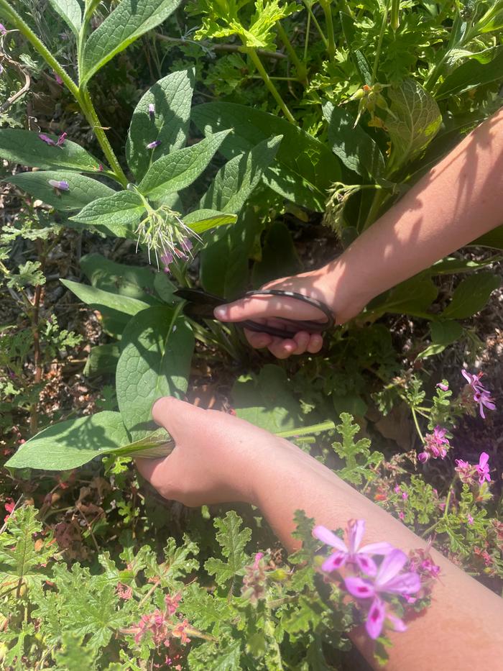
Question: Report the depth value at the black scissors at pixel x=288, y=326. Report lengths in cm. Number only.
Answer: 72.8

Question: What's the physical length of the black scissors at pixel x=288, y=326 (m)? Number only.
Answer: 0.172

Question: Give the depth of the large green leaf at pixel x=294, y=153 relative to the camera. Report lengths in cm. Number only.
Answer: 69.6

